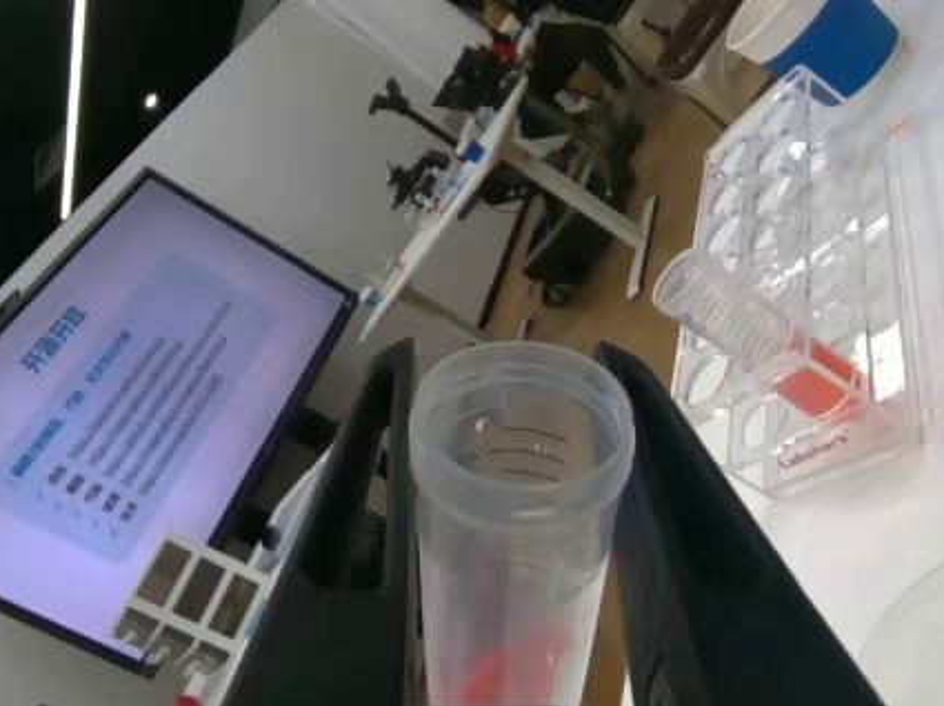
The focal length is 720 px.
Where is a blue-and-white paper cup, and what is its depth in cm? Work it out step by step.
Pixel: (825, 34)
Edges: (734, 48), (894, 48)
Size in the image = 894 - 734 = 160 px
Physical size ~ 10.2 cm
Depth = focal length * physical size / size in the image = 720 * 10.2 / 160 = 45.9 cm
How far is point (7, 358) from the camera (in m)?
2.687
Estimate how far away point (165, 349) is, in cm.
300.0
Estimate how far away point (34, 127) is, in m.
4.395
